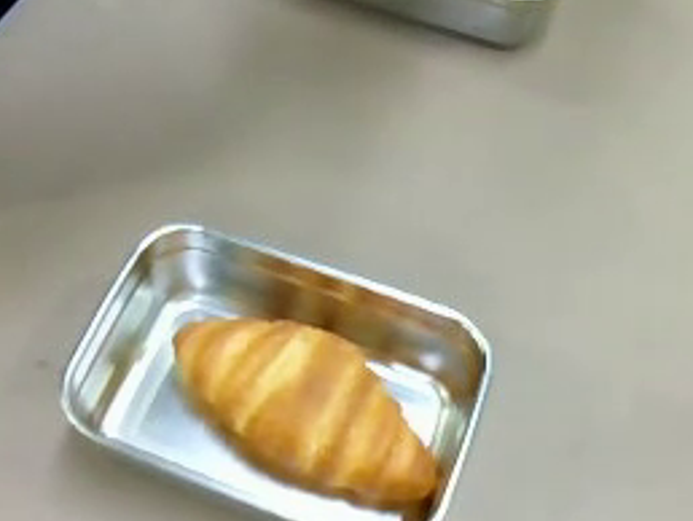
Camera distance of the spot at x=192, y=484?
About 46.5 centimeters.
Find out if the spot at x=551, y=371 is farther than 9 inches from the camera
Yes.
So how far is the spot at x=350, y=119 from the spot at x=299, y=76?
About 4.9 centimeters.
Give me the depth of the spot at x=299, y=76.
About 62.9 centimeters.
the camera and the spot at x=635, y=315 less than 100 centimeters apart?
Yes.
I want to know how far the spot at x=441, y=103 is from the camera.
About 62.8 centimeters.
